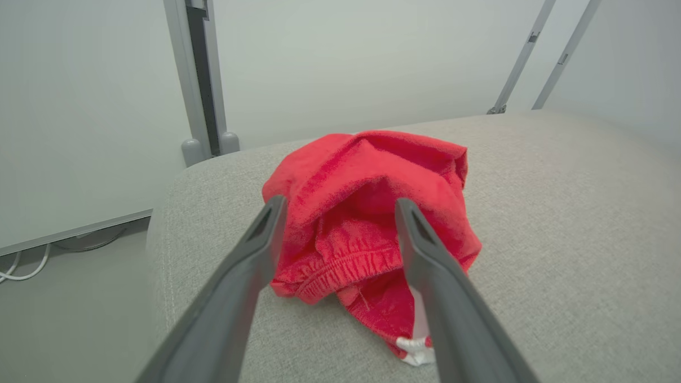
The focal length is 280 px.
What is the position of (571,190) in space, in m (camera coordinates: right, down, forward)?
(0.322, -0.001, 0.372)

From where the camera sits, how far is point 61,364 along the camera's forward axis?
1.461 ft

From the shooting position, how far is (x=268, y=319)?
0.202m

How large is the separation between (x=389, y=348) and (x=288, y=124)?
1.947ft

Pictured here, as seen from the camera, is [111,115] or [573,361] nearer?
[573,361]

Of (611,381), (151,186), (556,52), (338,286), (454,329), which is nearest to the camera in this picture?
(454,329)

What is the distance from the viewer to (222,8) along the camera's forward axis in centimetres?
47.5

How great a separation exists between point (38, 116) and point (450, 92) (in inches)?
39.67

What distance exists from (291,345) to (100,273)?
2.079 ft

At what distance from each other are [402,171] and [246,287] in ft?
0.381

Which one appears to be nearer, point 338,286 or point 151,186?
point 338,286

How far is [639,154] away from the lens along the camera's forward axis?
52.9 centimetres

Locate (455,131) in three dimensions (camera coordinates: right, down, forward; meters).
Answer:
(0.208, -0.109, 0.496)

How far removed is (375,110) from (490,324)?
2.593ft

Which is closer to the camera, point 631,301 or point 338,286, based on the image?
point 338,286

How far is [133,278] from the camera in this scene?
1.922ft

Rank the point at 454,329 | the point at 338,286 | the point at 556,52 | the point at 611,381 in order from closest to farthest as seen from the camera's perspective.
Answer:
the point at 454,329, the point at 338,286, the point at 611,381, the point at 556,52

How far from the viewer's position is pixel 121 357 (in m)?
0.471

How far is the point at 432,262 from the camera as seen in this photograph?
7.7cm

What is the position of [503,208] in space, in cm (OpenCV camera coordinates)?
(19.1, 2.0, 32.0)

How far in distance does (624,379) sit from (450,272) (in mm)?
248

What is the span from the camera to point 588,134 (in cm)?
57.5

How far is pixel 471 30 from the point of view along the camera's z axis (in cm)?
78.1
